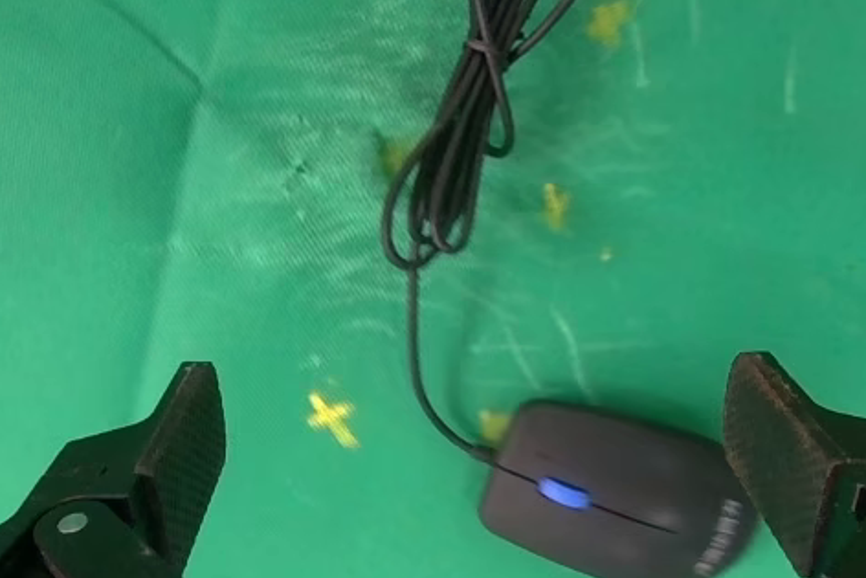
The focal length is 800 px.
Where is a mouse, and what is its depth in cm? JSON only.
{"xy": [613, 494], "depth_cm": 28.4}
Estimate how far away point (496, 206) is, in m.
0.267
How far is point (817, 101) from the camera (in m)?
0.282
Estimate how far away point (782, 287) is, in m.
0.302
